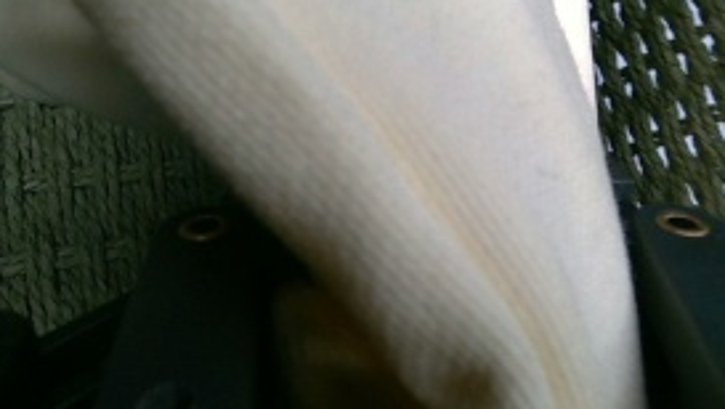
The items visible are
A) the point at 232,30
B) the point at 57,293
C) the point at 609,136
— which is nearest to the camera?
the point at 232,30

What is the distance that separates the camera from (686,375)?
0.060 metres

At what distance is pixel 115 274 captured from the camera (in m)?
0.167

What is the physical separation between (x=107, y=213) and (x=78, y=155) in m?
0.020

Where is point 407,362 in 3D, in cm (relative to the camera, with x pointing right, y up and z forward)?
(0.5, -1.7, 6.2)

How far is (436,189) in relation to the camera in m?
0.061

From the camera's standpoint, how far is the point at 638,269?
0.075m

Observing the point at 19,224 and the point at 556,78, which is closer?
the point at 556,78

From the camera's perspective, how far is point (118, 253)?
16.9cm

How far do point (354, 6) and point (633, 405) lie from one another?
0.055 meters

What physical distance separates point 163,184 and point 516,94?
13.5cm

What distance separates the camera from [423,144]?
0.204 ft

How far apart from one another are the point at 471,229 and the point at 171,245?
42mm

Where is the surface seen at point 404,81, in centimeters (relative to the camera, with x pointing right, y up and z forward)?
(0.5, 1.4, 6.3)

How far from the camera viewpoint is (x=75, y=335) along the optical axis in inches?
2.89

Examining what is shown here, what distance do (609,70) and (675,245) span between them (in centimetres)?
14.3

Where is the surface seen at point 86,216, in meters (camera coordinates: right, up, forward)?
(-0.080, -0.003, 0.168)

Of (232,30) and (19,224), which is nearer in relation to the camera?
(232,30)

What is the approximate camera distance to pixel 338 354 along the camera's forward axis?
68 mm

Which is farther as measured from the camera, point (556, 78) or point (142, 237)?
point (142, 237)

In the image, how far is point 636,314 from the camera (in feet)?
0.235

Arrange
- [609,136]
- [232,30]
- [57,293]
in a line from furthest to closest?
[609,136]
[57,293]
[232,30]

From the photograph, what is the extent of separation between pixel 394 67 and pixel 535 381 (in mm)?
37
